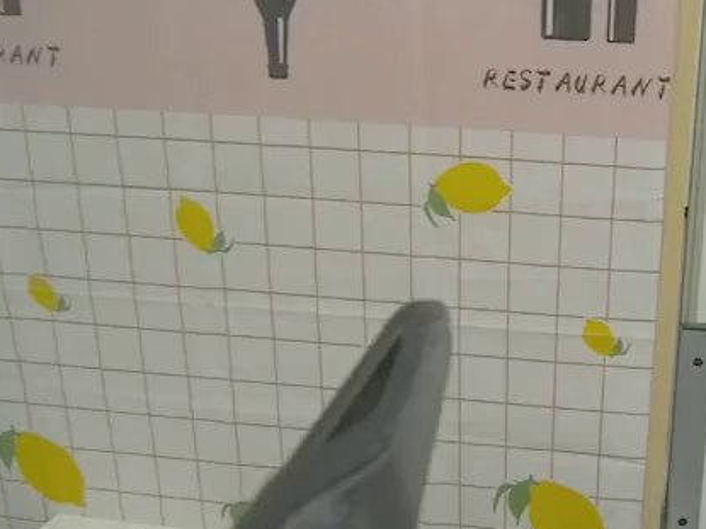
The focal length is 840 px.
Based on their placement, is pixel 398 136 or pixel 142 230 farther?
pixel 142 230

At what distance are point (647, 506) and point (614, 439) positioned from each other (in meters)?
0.083

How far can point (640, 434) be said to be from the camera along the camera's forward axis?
0.819 meters

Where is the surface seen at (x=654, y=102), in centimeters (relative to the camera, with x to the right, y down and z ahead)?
(27.3, -15.0, 73.2)

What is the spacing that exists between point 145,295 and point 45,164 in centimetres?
16.5

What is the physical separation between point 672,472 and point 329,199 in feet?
1.711

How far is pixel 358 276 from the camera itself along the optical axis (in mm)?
879

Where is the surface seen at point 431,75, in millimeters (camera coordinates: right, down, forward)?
(74, -179, 799)

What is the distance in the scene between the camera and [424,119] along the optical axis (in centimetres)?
81.2

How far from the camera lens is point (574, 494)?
0.861 metres

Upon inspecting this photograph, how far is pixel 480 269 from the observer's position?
2.729ft

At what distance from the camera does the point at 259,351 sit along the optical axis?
3.090 ft

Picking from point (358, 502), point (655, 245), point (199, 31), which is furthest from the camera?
point (199, 31)

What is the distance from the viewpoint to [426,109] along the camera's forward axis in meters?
0.809

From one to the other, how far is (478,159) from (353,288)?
190 mm

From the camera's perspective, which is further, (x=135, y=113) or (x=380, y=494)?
(x=135, y=113)

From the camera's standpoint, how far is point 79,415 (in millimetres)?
1045

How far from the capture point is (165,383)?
0.994m

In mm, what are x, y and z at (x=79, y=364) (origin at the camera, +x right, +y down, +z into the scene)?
(-287, 109, 1023)

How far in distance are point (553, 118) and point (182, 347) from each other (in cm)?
47.0

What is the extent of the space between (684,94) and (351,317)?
0.403 metres

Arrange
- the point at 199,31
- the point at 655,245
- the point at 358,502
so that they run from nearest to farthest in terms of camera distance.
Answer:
the point at 358,502, the point at 655,245, the point at 199,31

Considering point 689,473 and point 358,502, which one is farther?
point 689,473
